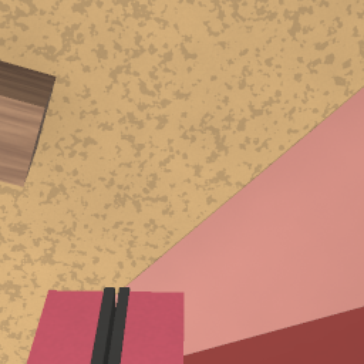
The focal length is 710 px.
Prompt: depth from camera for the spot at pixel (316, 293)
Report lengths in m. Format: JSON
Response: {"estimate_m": 0.302}

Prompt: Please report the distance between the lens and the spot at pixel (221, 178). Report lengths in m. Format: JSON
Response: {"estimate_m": 0.236}

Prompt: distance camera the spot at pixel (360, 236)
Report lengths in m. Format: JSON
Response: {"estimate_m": 0.289}

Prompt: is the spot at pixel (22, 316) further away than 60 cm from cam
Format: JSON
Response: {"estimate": false}

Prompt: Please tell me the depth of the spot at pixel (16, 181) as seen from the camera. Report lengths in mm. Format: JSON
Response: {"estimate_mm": 205}

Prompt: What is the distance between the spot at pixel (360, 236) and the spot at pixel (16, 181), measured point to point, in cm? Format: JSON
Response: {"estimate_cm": 14.8}

